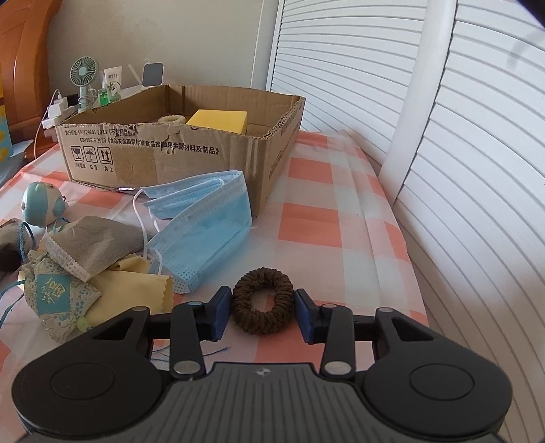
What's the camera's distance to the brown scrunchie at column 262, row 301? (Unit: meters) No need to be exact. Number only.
0.15

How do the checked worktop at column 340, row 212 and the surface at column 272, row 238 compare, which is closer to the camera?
surface at column 272, row 238

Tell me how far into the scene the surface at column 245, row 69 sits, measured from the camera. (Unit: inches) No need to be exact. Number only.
35

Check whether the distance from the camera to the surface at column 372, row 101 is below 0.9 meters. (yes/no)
Yes

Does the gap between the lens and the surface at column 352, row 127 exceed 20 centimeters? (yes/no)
Yes

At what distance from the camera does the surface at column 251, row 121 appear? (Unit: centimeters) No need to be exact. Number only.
41

